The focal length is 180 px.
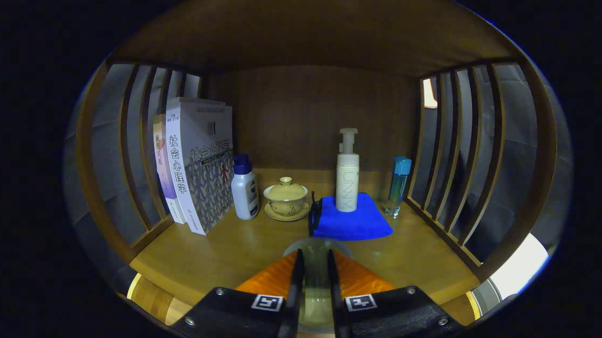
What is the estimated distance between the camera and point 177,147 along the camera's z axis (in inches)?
8.11

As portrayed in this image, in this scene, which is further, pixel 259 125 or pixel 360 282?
pixel 259 125

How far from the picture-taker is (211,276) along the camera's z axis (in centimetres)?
16.5

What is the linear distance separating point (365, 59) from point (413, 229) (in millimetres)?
397

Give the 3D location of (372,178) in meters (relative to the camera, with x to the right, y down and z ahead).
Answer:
(0.173, 0.025, 0.400)

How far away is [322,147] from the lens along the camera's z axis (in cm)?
38.7

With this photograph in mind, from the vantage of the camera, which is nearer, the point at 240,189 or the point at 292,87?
the point at 240,189

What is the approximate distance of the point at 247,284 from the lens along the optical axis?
0.241ft

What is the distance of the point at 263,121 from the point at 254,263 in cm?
32.4

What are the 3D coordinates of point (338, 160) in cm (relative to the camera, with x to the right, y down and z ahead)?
(6.9, -1.8, 32.1)

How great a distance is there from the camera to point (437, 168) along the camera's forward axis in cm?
26.6

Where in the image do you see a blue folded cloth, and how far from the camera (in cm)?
(351, 223), 27.3 cm

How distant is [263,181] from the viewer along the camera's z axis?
417 mm

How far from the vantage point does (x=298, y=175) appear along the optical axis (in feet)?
1.342

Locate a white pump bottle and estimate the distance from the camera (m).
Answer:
(347, 177), 0.313 m

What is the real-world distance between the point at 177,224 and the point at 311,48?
462 mm

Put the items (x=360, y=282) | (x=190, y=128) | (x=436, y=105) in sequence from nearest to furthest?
1. (x=360, y=282)
2. (x=190, y=128)
3. (x=436, y=105)

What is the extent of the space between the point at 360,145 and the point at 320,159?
98 millimetres

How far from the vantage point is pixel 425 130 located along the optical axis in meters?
0.312

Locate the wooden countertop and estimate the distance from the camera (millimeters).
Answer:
[225, 257], 209 millimeters

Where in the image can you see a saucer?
(291,218)

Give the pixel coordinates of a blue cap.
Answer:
[242,166]
